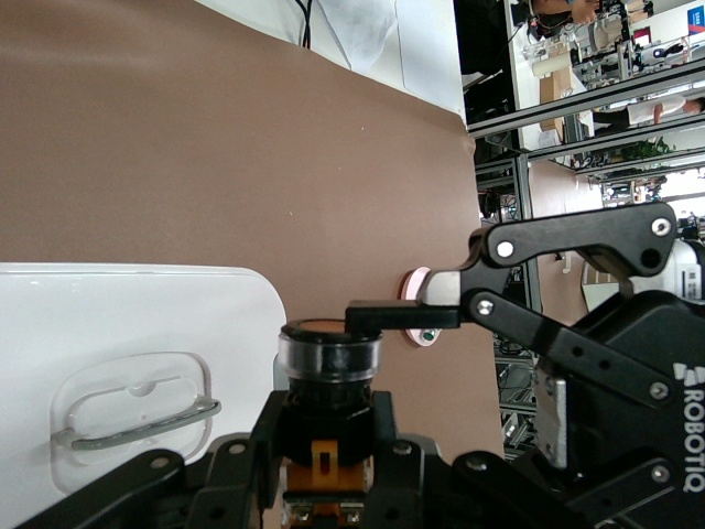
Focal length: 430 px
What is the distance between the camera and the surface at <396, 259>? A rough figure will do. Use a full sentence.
As far as I can tell, the surface at <396, 259> is 93 cm from the camera.

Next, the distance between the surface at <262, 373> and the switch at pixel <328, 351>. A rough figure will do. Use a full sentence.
A string stretched from the surface at <262, 373> to the switch at pixel <328, 351> would measure 32 cm.

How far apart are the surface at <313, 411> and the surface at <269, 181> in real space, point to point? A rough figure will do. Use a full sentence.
As the crow flies, the surface at <313, 411> to the surface at <269, 181> is 57 cm.

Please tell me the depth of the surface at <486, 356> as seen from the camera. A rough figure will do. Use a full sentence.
The surface at <486, 356> lies at roughly 132 cm from the camera.

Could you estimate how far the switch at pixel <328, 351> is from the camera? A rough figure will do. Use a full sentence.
The switch at pixel <328, 351> is at a depth of 13 cm.

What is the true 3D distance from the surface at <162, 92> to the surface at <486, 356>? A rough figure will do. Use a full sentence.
The distance separating the surface at <162, 92> and the surface at <486, 356> is roughly 114 cm.

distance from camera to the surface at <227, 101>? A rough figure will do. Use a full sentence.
Seen from the camera, the surface at <227, 101> lies at a depth of 60 cm.

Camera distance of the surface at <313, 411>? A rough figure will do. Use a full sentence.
Measured from the camera, the surface at <313, 411> is 13 cm away.

